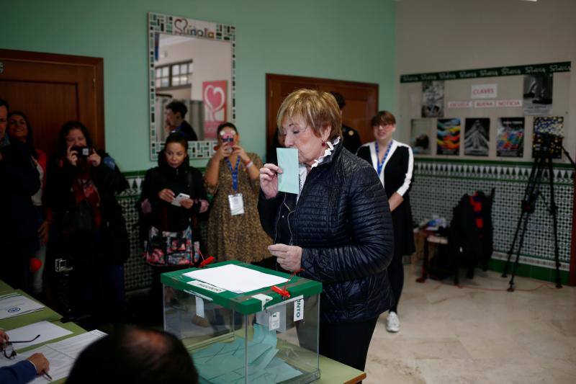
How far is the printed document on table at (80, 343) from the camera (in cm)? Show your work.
Endpoints: (55, 349), (105, 333)
Actual size ≈ 19.4 cm
Size in pixels = √((105 - 55)² + (349 - 333)²) = 52 px
Focal length ≈ 530 px
Distance from the camera = focal length × actual size / size in pixels = 530 × 19.4 / 52 = 197.7 cm
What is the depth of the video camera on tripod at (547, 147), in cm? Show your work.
Endpoints: (532, 145), (562, 145)
Actual size ≈ 31.5 cm
Size in pixels = 562 - 532 = 30 px
Distance from the camera = focal length × actual size / size in pixels = 530 × 31.5 / 30 = 556.5 cm
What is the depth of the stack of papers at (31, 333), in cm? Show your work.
Endpoints: (13, 347), (72, 331)
Actual size ≈ 23.2 cm
Size in pixels = √((72 - 13)² + (347 - 331)²) = 61 px
Distance from the camera = focal length × actual size / size in pixels = 530 × 23.2 / 61 = 201.6 cm
